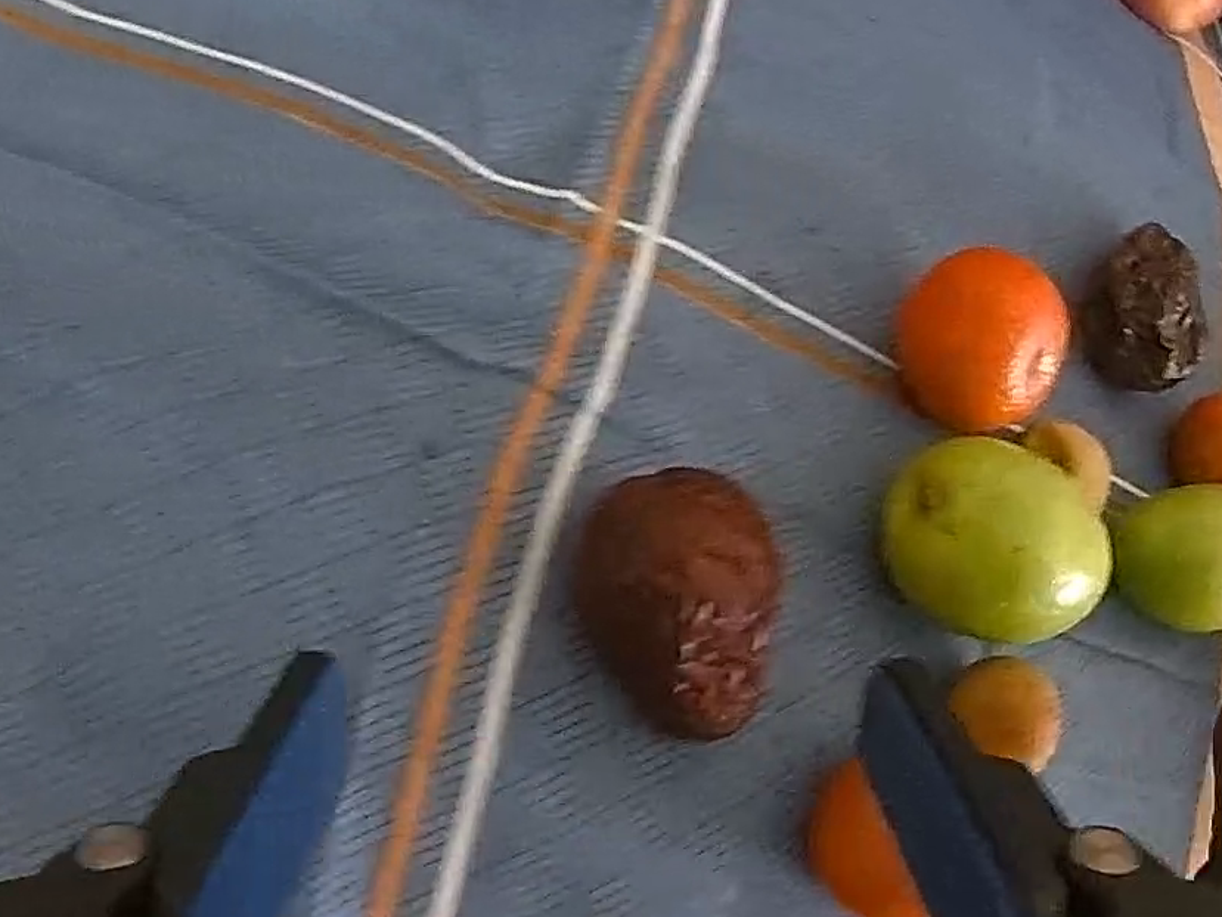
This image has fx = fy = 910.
Sweeping your eyes across this photo in one direction, from which side, right or left, should you start so that the dried fruit at (676, 560) is seen before the orange at (980, 327)?
left
From which side should air be blown at the orange at (980, 327) to move it away from the photo's middle, right or left?
left
